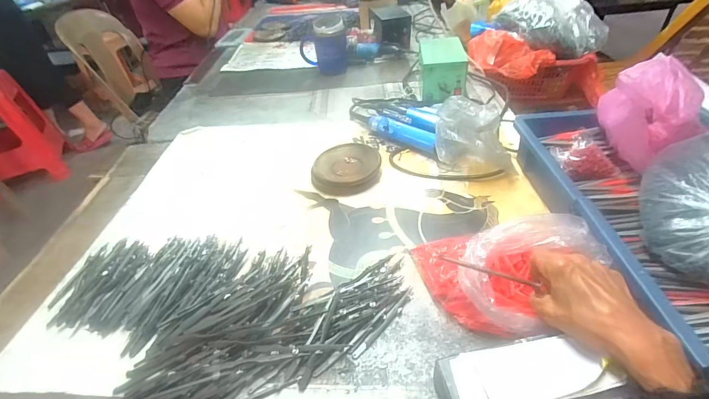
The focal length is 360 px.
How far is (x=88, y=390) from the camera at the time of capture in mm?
368

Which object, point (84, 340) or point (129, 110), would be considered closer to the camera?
point (84, 340)

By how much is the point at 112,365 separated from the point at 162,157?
1.379 feet

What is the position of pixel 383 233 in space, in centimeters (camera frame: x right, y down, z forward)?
(4.1, 4.8, 51.4)

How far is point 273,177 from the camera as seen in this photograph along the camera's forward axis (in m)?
0.64

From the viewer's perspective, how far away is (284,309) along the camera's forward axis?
16.39 inches

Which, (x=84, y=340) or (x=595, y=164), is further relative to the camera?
(x=595, y=164)

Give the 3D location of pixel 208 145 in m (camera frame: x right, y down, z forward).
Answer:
(-0.301, -0.112, 0.734)

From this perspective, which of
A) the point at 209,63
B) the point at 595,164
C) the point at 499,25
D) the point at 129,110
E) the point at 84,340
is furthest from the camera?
the point at 129,110

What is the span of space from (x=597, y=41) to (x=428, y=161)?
0.64 m

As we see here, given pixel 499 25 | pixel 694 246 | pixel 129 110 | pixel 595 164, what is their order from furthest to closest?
pixel 129 110 > pixel 499 25 > pixel 595 164 > pixel 694 246

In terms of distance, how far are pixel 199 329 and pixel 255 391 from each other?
0.309ft

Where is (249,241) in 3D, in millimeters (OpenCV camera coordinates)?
(-152, 60, 516)

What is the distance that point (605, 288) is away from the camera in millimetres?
301

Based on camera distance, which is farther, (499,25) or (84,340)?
(499,25)

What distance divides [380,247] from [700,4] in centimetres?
91.8

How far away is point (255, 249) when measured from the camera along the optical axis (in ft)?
1.64

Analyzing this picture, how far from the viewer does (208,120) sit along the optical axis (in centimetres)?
81.6

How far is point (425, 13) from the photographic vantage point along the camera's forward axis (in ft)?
4.51

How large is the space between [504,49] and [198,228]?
833 mm

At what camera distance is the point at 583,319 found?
0.29 m

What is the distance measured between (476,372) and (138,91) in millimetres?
1687

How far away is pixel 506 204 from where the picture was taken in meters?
0.54
